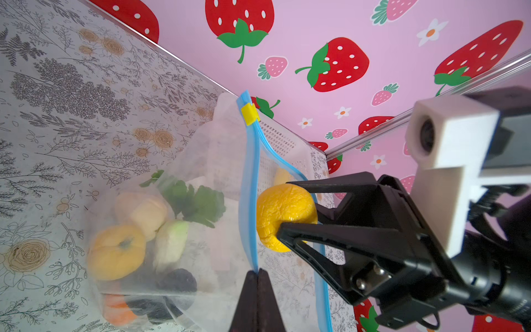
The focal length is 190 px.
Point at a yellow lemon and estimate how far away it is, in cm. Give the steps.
Location: (284, 203)
Endpoints: (259, 238), (306, 190)
Apparent size = sqrt((306 - 259)**2 + (238 - 190)**2) = 67 px
Real size ~ 5.2 cm
Distance = focal length * real size / apparent size = 190 * 5.2 / 67 = 14.7 cm
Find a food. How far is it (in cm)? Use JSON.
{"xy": [117, 253], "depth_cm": 23.1}
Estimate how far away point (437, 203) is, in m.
0.119
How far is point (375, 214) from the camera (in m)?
0.154
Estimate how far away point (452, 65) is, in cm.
58.7
